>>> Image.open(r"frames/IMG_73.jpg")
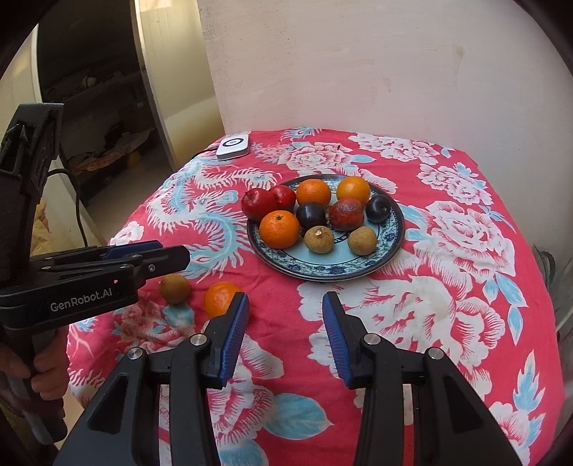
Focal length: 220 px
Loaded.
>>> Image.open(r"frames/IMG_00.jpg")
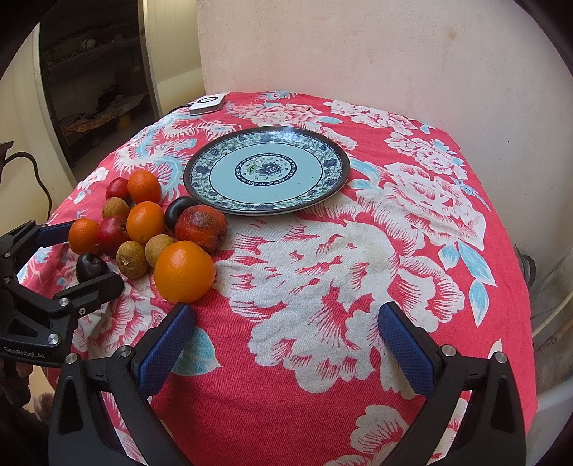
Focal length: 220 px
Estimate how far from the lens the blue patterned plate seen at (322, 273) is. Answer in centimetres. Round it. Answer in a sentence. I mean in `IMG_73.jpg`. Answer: Its depth is about 16 centimeters.
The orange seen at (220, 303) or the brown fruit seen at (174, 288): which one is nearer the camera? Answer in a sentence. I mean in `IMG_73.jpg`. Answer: That would be the orange.
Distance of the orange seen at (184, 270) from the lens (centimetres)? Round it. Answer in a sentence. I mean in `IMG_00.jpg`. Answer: It's 10 centimeters away.
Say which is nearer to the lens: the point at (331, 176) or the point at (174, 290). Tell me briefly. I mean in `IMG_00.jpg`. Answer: The point at (174, 290), by the look of it.
